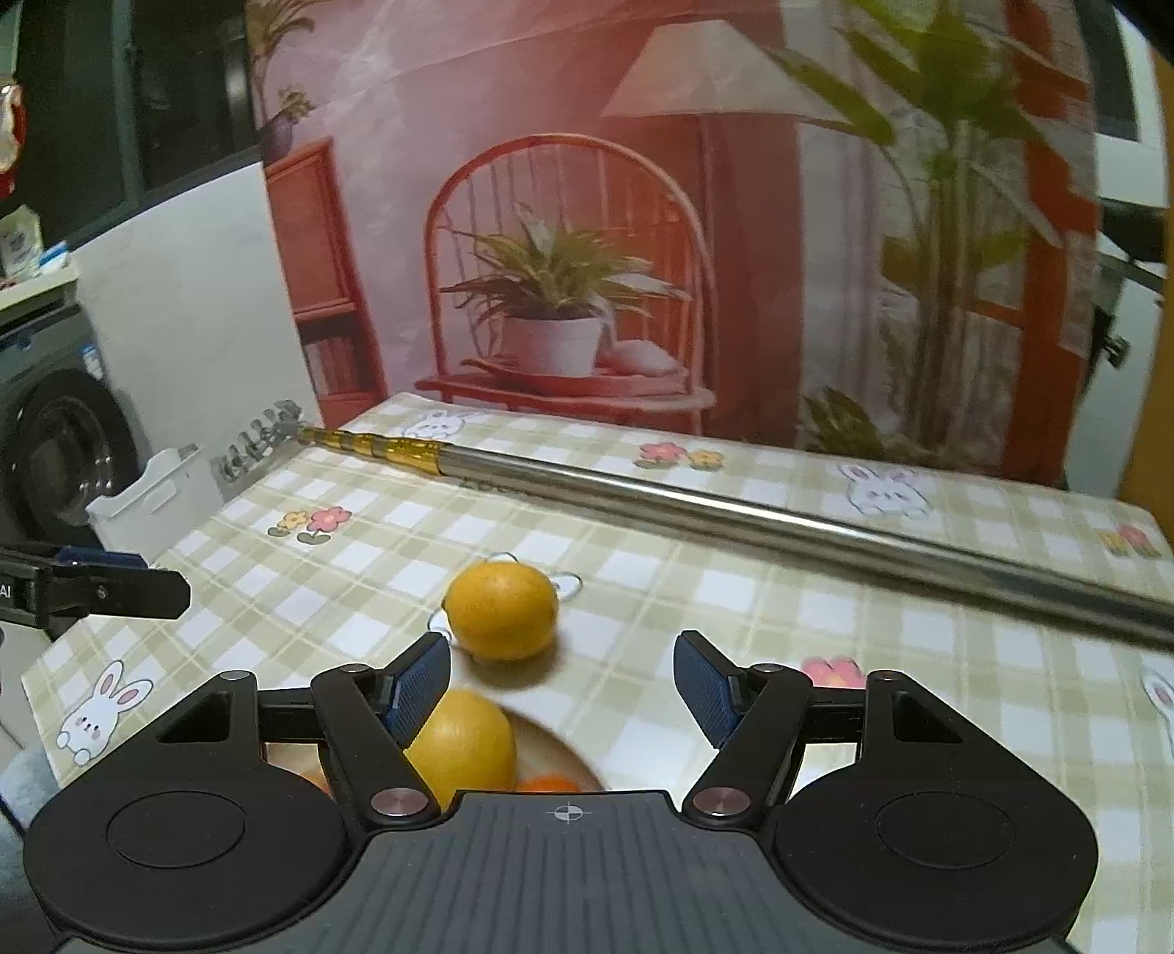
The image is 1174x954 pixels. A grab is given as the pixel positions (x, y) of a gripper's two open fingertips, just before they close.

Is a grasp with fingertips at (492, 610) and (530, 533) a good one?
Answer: No

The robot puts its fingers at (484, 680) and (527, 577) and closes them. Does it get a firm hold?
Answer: Yes

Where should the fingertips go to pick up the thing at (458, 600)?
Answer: [[439, 650], [566, 591]]

